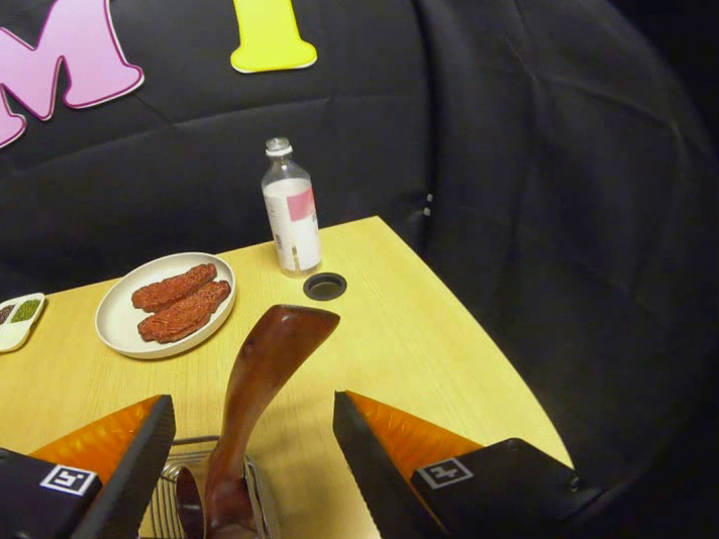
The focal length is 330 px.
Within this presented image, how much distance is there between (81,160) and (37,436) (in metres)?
0.52

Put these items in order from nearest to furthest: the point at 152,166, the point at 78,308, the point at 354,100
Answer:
the point at 78,308 < the point at 152,166 < the point at 354,100

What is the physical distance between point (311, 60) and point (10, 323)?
800mm

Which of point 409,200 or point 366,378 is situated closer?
point 366,378

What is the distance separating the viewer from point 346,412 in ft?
0.42

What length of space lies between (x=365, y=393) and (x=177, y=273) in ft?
1.15

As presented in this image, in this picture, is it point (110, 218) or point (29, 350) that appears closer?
point (29, 350)

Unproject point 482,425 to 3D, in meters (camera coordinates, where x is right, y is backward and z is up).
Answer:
(0.118, -0.232, -0.145)

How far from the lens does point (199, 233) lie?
58.0 cm

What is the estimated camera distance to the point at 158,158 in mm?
459

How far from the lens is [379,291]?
1.289 feet

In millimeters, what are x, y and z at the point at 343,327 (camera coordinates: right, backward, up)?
(-15, -345, -70)

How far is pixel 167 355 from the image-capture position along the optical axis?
0.30 m

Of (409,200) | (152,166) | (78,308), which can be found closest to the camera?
(78,308)

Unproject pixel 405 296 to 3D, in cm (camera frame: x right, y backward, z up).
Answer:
(5.6, -37.9, -3.5)

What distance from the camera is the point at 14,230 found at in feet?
1.15

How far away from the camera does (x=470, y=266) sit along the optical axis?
2.752ft

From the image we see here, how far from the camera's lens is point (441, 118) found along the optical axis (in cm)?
70.1

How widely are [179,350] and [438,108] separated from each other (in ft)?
2.57

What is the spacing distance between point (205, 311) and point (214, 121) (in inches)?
15.31

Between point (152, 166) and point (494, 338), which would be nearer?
point (152, 166)

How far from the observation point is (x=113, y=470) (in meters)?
0.06

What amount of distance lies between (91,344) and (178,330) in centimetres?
14.6
